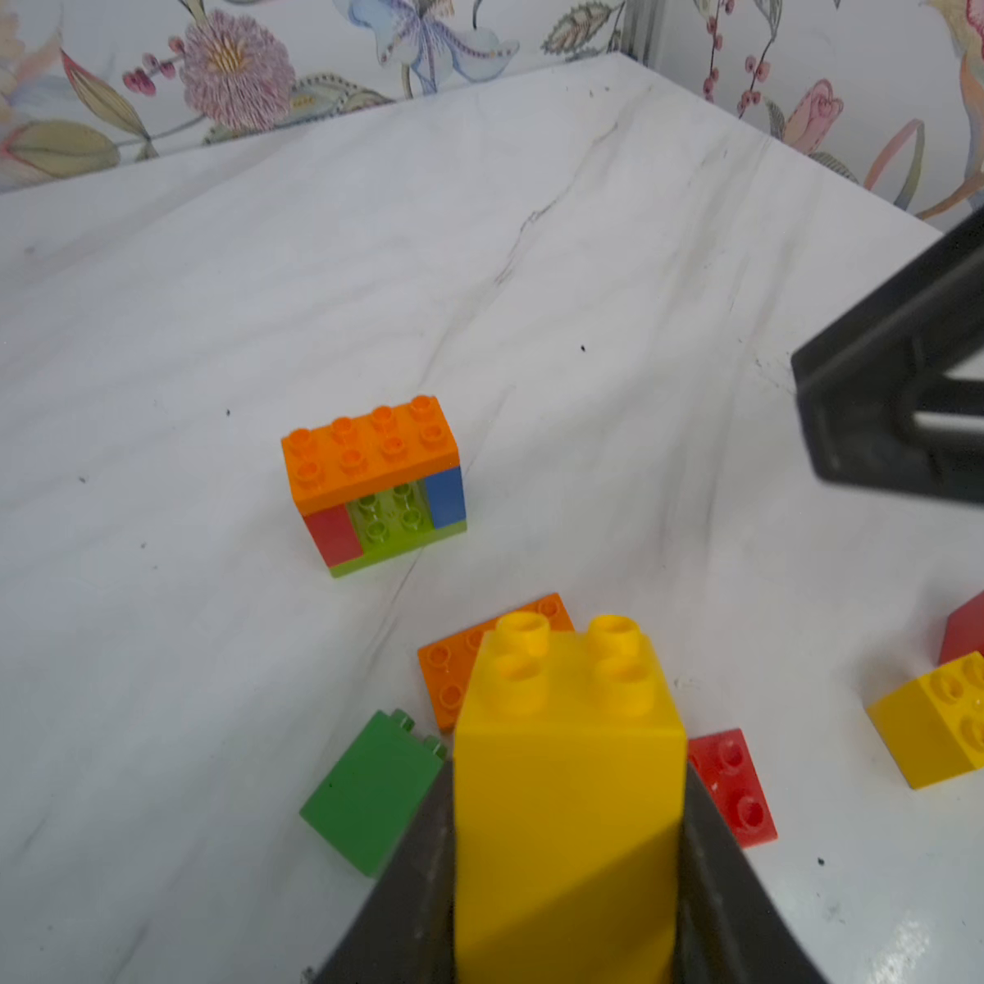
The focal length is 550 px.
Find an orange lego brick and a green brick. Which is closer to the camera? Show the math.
Orange lego brick: at (348, 459), depth ≈ 21.4 cm
Green brick: at (364, 801), depth ≈ 18.7 cm
Comparison: 18.7 < 21.4
Answer: green brick
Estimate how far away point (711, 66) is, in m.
0.650
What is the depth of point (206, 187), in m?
0.416
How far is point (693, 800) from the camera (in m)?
0.080
